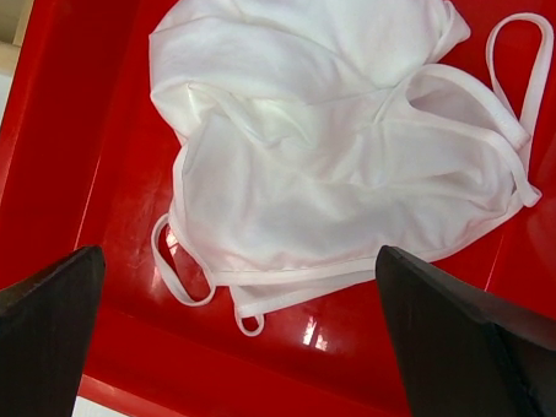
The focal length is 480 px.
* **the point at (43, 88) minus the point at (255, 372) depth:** -4.0 centimetres
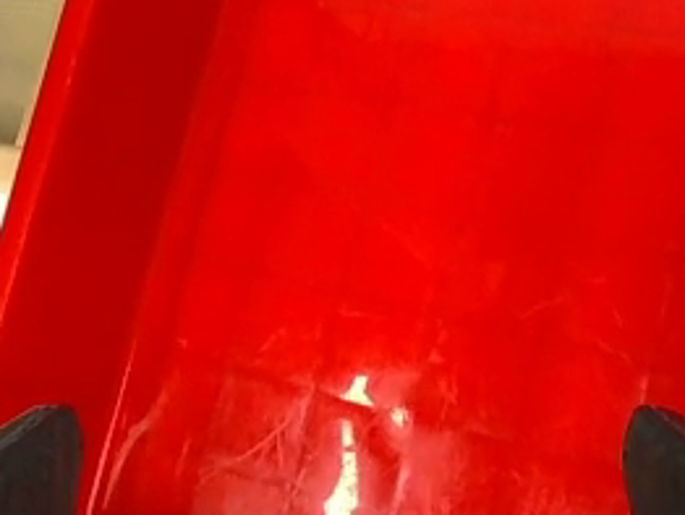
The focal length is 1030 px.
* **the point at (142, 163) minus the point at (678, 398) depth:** 6.7 centimetres
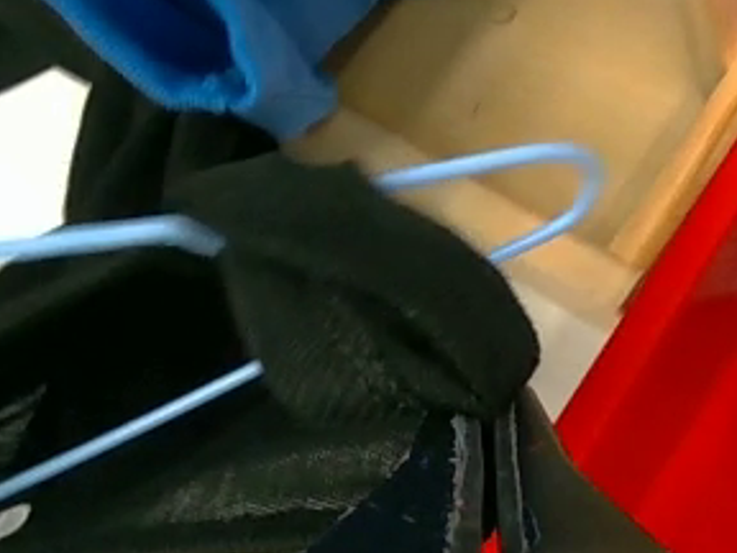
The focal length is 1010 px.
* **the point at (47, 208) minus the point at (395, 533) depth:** 43.0 centimetres
